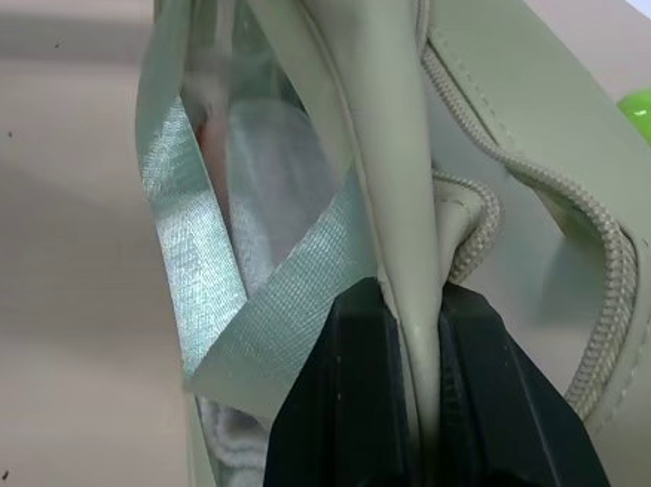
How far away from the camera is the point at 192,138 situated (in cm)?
20.6

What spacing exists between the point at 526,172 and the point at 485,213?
1.2 centimetres

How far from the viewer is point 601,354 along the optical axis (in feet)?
0.273

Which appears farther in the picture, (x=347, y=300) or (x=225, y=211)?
(x=225, y=211)

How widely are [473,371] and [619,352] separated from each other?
0.097 feet

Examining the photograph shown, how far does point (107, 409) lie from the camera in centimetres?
21.3

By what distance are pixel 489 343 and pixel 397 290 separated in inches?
0.57

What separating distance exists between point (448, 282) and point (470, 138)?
0.033 m

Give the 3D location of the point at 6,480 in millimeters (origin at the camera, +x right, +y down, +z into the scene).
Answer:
(-101, 75, 188)

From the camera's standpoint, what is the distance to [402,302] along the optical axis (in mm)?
78

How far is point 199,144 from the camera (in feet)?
0.687

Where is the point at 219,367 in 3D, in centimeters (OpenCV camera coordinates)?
(-2.2, 2.6, 12.4)

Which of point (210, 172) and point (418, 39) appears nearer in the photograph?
point (418, 39)

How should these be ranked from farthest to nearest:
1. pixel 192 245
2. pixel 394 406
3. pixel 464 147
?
pixel 192 245 > pixel 464 147 > pixel 394 406

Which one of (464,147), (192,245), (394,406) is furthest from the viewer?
(192,245)

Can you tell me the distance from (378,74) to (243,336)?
0.057 metres

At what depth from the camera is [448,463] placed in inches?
2.68

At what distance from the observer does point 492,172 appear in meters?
0.102

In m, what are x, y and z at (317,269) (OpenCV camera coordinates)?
(-0.001, 0.005, 0.107)

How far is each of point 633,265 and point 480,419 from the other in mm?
39

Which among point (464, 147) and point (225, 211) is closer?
point (464, 147)

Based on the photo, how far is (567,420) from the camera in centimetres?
6.5

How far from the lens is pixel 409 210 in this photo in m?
0.085
